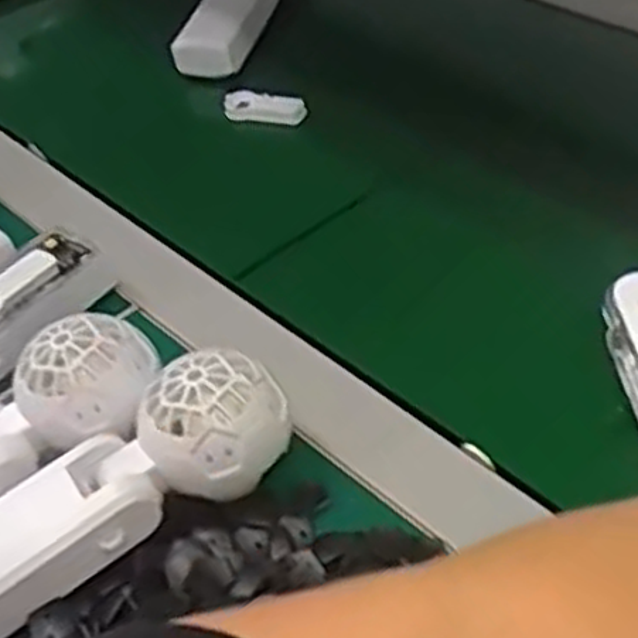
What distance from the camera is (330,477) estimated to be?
1.473 ft

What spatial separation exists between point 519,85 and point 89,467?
1.981ft

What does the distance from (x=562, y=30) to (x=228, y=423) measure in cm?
59.0

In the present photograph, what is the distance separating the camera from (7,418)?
445mm

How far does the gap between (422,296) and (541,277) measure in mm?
139

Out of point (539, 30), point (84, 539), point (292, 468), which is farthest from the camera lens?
point (539, 30)

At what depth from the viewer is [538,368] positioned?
99.1 centimetres

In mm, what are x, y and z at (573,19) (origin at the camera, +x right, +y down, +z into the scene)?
(225, -265, 842)

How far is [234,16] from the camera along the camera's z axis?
0.78 metres

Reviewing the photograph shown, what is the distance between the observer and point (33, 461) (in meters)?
0.43

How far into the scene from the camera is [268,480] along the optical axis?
0.44 meters

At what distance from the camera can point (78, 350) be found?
1.446 ft

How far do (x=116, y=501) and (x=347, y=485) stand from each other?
0.351ft

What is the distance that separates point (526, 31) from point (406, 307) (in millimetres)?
282

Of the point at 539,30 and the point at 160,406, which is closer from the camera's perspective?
the point at 160,406

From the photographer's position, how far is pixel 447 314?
94.7 centimetres

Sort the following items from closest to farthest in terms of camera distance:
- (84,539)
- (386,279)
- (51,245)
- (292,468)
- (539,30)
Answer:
(84,539), (292,468), (51,245), (539,30), (386,279)

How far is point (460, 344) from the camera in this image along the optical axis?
0.97 m

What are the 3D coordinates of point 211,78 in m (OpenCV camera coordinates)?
(-0.080, -0.180, 0.735)

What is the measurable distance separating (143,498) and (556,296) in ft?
2.20

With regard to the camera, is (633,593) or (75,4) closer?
(633,593)

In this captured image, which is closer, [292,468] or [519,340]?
[292,468]

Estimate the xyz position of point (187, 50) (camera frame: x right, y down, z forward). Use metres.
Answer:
(-0.095, -0.195, 0.714)
